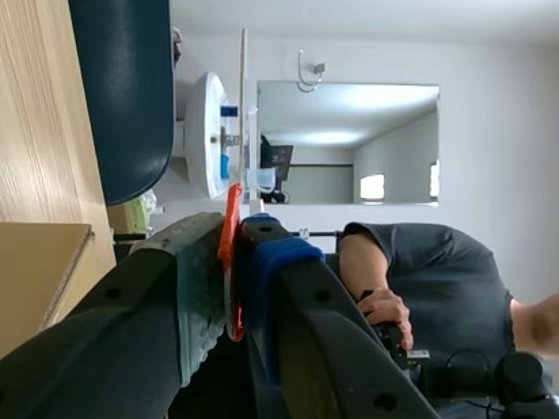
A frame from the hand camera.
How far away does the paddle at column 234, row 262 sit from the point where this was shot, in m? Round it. 0.12 m
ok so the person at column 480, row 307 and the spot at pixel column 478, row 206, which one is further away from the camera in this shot The spot at pixel column 478, row 206
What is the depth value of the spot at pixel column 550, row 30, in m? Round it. 2.58 m
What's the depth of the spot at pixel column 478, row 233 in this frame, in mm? 2768 mm
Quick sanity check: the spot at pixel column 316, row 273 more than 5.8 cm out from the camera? Yep
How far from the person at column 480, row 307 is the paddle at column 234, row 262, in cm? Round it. 110 cm
